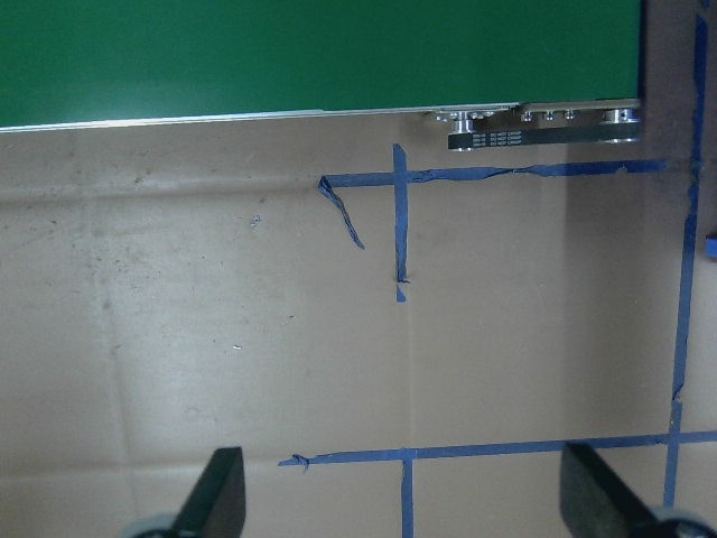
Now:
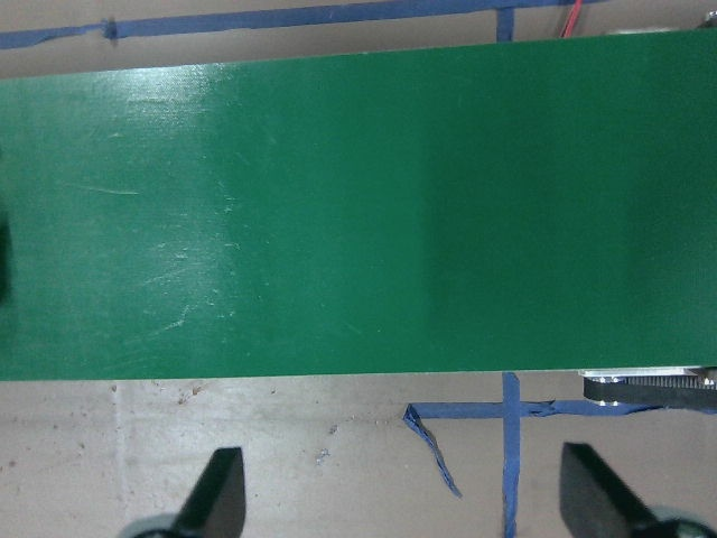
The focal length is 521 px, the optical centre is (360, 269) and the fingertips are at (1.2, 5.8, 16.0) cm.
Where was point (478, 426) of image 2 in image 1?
[376, 192]
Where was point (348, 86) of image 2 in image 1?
out of view
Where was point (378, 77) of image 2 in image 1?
out of view
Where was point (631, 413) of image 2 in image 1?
[489, 176]
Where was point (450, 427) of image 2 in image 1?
[355, 193]
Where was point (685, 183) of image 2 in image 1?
out of view
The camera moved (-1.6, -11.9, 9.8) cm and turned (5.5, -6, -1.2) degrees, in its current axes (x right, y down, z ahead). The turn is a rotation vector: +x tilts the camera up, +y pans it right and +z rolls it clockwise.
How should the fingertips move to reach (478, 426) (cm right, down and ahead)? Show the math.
Same point in image 1: (376, 192)
Lens distortion: small
Without the rotation = (376, 192) rotated by (-5.5, 6, 1.2) degrees = (432, 243)
Parallax in y = 243 - 426 = -183 px
Pixels from centre = 243 - 269 = -26 px
Depth = (focal length * move down - pixels from centre * move ahead) / parallax = (521 * (-11.9) - (-26) * 9.8) / (-183) = (-6199.9 - (-254.8)) / (-183) = -5945.1 / (-183) = 32.5 cm
Right of the camera = (x - centre x) * depth / focal length = (478 - 360) * 32.5 / 521 = 7.4 cm
Down from the camera = (y - centre y) * depth / focal length = (426 - 269) * 32.5 / 521 = 9.8 cm
Offset = (right, down, depth) - fingertips = (7.4, 9.8, 32.5) - (1.2, 5.8, 16.0) = (6.2, 4.0, 16.5) cm
Is that point where the fingertips would close? no
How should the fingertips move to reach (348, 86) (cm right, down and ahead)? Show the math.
Same point in image 1: out of view, so can't triangulate
Depth ~ 24.2 cm
Right of the camera = (x - centre x) * depth / focal length = (348 - 360) * 24.2 / 521 = -0.6 cm
Down from the camera = (y - centre y) * depth / focal length = (86 - 269) * 24.2 / 521 = -8.5 cm
Offset = (right, down, depth) - fingertips = (-0.6, -8.5, 24.2) - (1.2, 5.8, 16.0) = (-1.8, -14.3, 8.2) cm
Is that point where the fingertips would close? no
